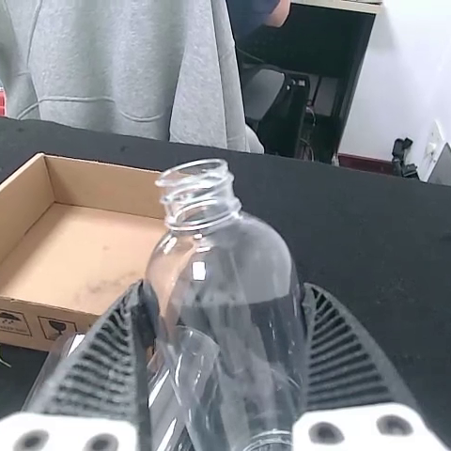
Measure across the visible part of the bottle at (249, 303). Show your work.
Actual size ~ 4.0 cm
Endpoints: (157, 320), (300, 295)
Size in the image = sqrt((300 - 157)**2 + (320 - 295)**2) = 145 px
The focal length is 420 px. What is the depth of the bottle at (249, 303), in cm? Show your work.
Depth = focal length * actual size / size in the image = 420 * 4.0 / 145 = 11.6 cm
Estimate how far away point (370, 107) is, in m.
1.850
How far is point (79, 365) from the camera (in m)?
0.093
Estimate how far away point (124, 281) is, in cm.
33.4
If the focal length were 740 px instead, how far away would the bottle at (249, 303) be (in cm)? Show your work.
Depth = focal length * actual size / size in the image = 740 * 4.0 / 145 = 20.4 cm
